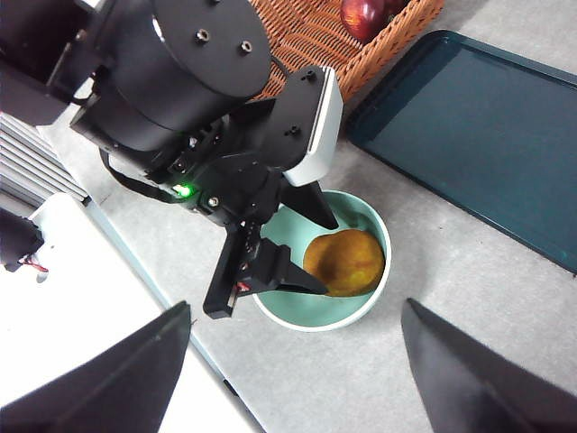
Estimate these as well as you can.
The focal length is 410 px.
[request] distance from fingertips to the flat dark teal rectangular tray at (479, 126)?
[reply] 330mm.
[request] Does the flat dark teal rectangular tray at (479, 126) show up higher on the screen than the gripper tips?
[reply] Yes.
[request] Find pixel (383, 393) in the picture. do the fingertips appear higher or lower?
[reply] Higher.
